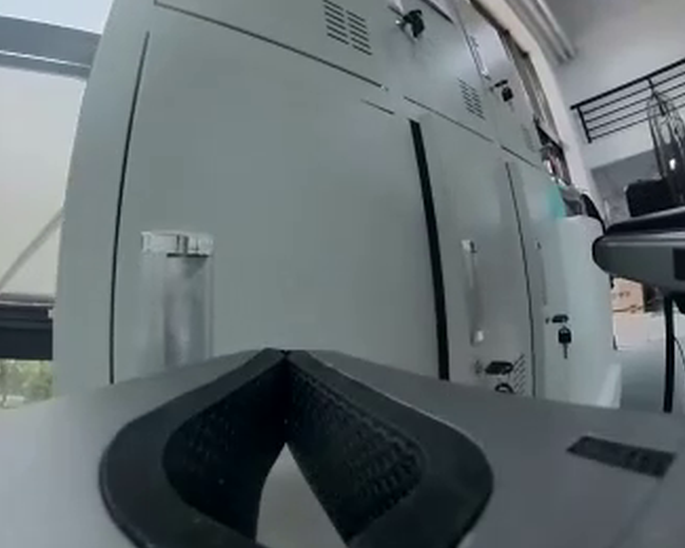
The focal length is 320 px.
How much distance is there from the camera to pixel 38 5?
0.513 metres

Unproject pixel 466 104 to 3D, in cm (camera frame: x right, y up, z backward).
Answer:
(21.5, 26.7, -46.8)

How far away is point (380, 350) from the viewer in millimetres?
279

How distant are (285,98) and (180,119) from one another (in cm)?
9.5

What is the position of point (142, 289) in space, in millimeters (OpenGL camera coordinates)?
(-107, -13, -155)

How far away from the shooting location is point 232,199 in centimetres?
19.5

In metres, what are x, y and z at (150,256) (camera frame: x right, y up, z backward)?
(-0.105, 0.006, -0.158)

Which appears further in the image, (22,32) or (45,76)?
(45,76)

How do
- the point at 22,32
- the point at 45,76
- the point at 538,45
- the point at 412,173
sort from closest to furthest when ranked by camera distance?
the point at 412,173
the point at 22,32
the point at 45,76
the point at 538,45

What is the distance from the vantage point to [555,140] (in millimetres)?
4615

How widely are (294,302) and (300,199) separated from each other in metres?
0.076

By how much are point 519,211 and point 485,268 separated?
20.0cm

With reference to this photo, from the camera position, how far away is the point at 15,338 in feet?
1.863

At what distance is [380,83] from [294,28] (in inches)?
4.70

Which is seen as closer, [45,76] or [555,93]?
[45,76]

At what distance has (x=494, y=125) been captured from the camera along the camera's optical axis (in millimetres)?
535

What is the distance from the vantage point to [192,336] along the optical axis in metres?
0.174

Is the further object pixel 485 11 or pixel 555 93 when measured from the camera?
pixel 555 93

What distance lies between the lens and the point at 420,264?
0.325 meters

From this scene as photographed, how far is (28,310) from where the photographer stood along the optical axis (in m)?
0.626

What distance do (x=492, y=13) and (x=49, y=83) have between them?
5429mm

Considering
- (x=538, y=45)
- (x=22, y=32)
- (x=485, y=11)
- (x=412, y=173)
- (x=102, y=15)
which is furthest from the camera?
(x=538, y=45)

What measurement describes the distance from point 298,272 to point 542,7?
20.719ft
